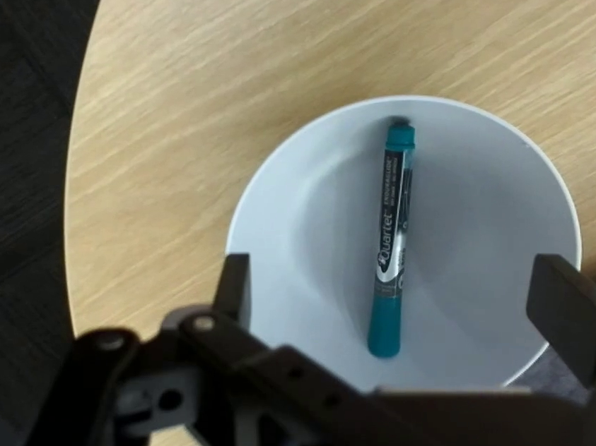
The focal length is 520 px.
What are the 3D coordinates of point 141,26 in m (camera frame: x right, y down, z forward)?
(-0.083, -0.104, 0.271)

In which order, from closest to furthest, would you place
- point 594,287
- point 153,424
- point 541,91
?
point 153,424 → point 594,287 → point 541,91

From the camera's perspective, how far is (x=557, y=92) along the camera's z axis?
0.938ft

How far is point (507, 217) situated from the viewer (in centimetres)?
28.4

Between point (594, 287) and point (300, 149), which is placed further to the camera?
point (300, 149)

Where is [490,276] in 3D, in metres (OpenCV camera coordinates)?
(0.108, 0.030, 0.295)

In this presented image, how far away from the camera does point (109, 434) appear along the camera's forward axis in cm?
8.4

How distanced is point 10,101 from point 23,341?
54.3cm

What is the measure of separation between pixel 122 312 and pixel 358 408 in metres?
0.276

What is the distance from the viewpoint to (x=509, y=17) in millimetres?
272

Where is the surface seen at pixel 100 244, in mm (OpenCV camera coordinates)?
(-119, 13, 313)

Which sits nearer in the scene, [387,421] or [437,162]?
[387,421]

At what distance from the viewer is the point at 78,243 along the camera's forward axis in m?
0.312

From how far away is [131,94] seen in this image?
0.928 ft

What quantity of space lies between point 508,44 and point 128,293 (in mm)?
264

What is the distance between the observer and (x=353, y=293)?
0.315 metres

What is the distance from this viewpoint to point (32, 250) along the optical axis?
1.110 meters

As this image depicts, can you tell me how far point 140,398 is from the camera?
0.108 meters

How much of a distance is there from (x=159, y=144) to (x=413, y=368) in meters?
0.192

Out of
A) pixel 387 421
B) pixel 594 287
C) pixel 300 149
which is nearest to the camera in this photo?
pixel 387 421

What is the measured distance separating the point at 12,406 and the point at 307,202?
1254mm

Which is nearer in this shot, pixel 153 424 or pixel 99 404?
pixel 99 404

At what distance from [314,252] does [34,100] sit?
0.912 metres
